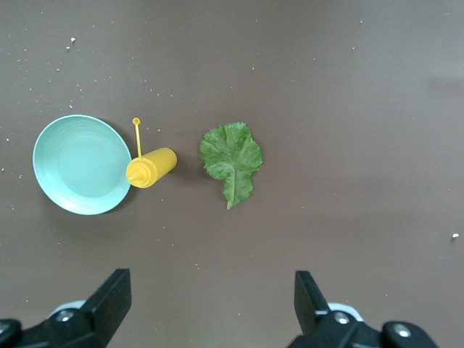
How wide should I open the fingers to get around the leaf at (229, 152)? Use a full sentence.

The leaf at (229, 152) measures 108 mm across.

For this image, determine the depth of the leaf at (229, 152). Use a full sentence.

Relative to the camera, the leaf at (229, 152) sits at a depth of 543 mm.

